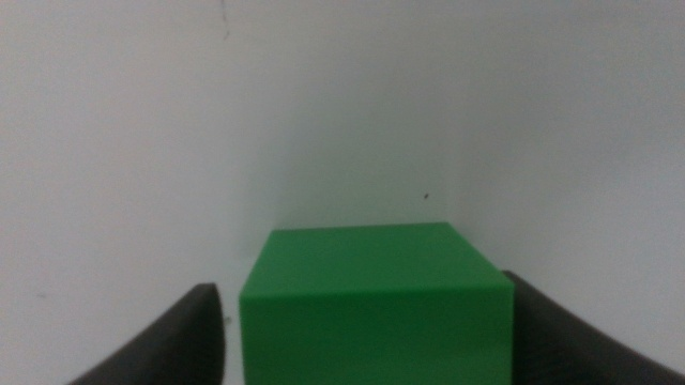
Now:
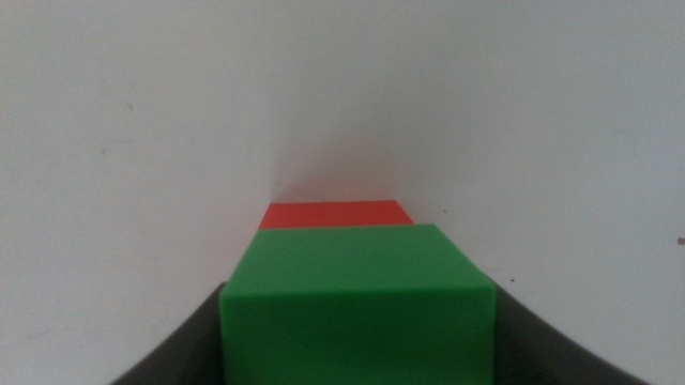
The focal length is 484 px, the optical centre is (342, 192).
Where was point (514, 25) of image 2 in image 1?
out of view
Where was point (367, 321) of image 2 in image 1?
moved
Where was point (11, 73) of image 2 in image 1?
out of view
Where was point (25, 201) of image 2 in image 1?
out of view
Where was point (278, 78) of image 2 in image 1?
out of view
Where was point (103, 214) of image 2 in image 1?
out of view
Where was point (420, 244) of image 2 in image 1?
moved
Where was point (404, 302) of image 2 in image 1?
moved
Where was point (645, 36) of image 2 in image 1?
out of view
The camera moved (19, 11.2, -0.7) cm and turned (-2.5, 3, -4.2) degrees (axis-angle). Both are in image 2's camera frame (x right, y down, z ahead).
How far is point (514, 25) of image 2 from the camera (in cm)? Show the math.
Match in image 1: out of view, so can't triangulate
Depth by eye: about 17.8 cm
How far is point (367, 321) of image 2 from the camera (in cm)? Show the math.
Match in image 1: it moved, so can't triangulate
Depth by eye: about 9.4 cm
